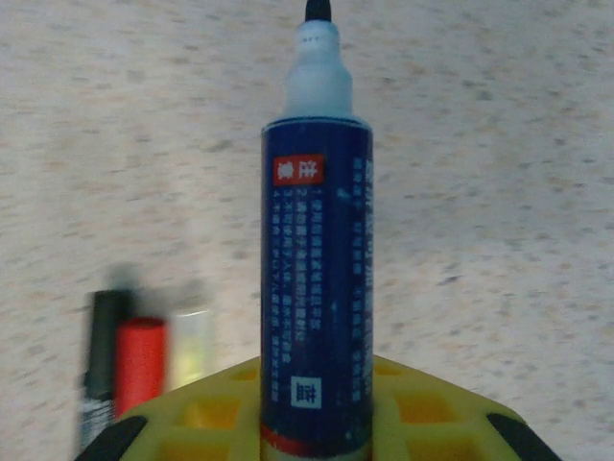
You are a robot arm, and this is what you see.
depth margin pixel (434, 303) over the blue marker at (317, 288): 86 millimetres
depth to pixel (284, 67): 146 millimetres
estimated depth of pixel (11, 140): 159 millimetres
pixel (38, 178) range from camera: 159 millimetres
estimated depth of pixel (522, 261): 139 millimetres
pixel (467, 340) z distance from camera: 142 millimetres
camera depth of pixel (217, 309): 152 millimetres
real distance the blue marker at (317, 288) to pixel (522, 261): 114 millimetres
